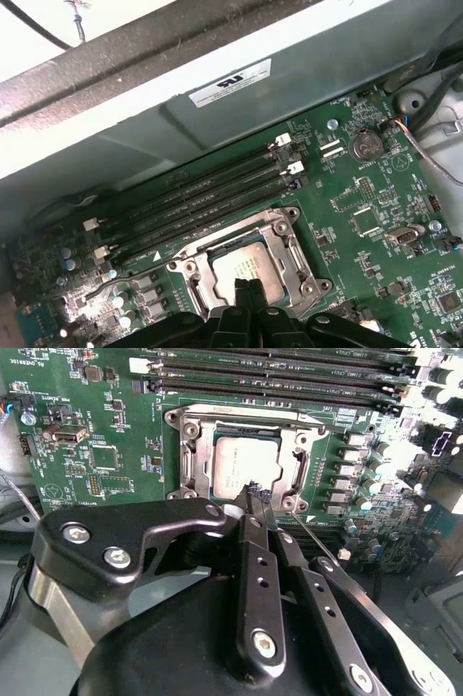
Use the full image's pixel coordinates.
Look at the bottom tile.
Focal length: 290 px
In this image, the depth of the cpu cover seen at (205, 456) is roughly 7.1 inches.
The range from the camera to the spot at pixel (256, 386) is 6.5 inches.
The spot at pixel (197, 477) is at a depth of 7.5 inches.
